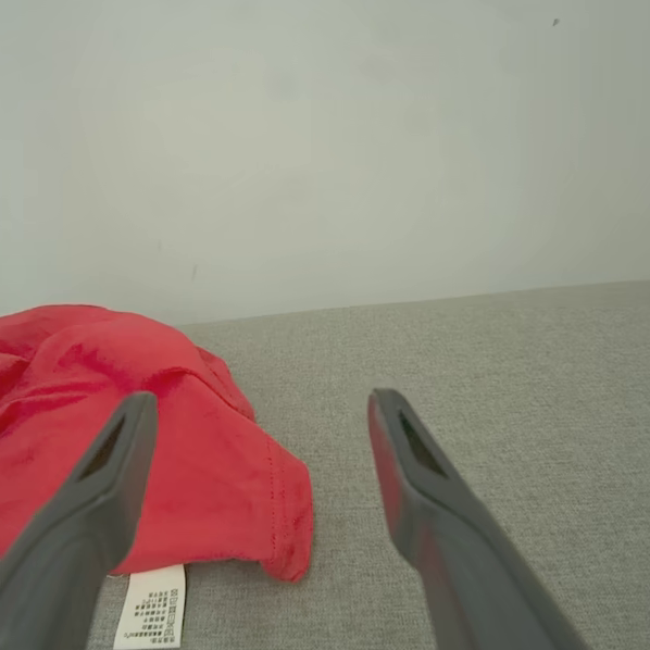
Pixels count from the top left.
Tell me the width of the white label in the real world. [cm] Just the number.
2.5

